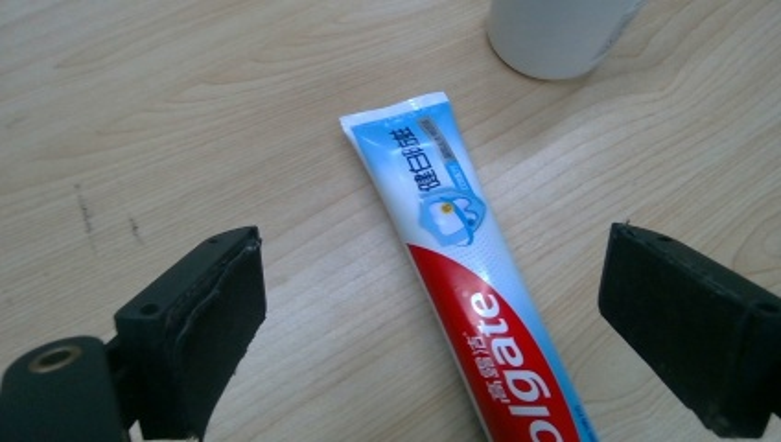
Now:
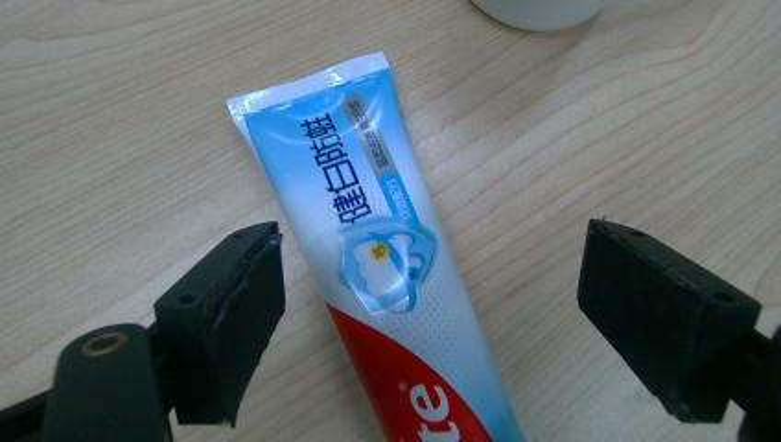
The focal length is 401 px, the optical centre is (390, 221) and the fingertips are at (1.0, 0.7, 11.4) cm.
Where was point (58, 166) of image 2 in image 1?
[218, 161]
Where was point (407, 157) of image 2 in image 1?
[463, 153]
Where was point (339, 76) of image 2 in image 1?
[416, 105]
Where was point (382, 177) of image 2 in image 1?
[447, 164]
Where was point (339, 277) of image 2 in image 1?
[420, 223]
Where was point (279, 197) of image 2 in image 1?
[376, 176]
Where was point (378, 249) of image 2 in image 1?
[446, 206]
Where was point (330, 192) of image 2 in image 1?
[412, 172]
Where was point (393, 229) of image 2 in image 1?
[456, 195]
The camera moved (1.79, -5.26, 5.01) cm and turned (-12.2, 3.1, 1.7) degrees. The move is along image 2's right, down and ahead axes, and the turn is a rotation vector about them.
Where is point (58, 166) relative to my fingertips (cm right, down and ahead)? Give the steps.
In image 1: (218, 161)
Lens distortion: small
Without the rotation = (218, 161) rotated by (12.2, -3.1, -1.7) degrees = (178, 73)
Shift in x = 178 − 58 = 120 px
Pixels from centre = 178 − 390 = -212 px
Depth = (focal length × move right − pixels from centre × move ahead) / shift = (401 × 1.79 − (-212) × 5.01) / 120 = (717.79 − (-1062.12)) / 120 = 1779.91 / 120 = 14.8 cm
Right of the camera = (x − centre x) × depth / focal length = (58 − 390) × 14.8 / 401 = -12.3 cm
Down from the camera = (y − centre y) × depth / focal length = (166 − 221) × 14.8 / 401 = -2.0 cm
Offset = (right, down, depth) − fingertips = (-12.3, -2.0, 14.8) − (1.0, 0.7, 11.4) = (-13.3, -2.7, 3.4) cm
Between the fingers? no
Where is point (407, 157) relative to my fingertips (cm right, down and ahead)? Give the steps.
In image 1: (463, 153)
Lens distortion: small
Without the rotation = (463, 153) rotated by (12.2, -3.1, -1.7) degrees = (441, 59)
Shift in y = 59 − 157 = -98 px
Pixels from centre = 59 − 221 = -162 px
Depth = (focal length × move down − pixels from centre × move ahead) / shift = (401 × (-5.26) − (-162) × 5.01) / (-98) = (-2109.26 − (-811.62)) / (-98) = -1297.64 / (-98) = 13.2 cm
Right of the camera = (x − centre x) × depth / focal length = (407 − 390) × 13.2 / 401 = 0.6 cm
Down from the camera = (y − centre y) × depth / focal length = (157 − 221) × 13.2 / 401 = -2.1 cm
Offset = (right, down, depth) − fingertips = (0.6, -2.1, 13.2) − (1.0, 0.7, 11.4) = (-0.4, -2.8, 1.8) cm
Between the fingers? no
